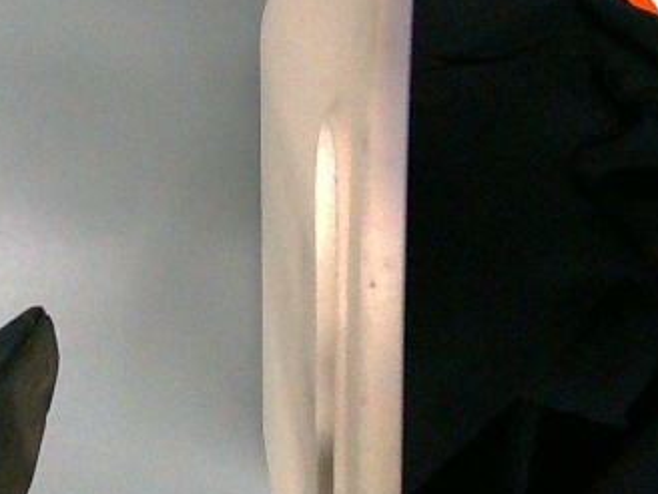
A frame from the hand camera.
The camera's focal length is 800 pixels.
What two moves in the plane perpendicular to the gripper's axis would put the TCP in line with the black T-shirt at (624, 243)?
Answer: 10.6 centimetres to the right, then 9.1 centimetres down
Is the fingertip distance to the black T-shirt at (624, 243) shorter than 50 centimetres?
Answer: Yes
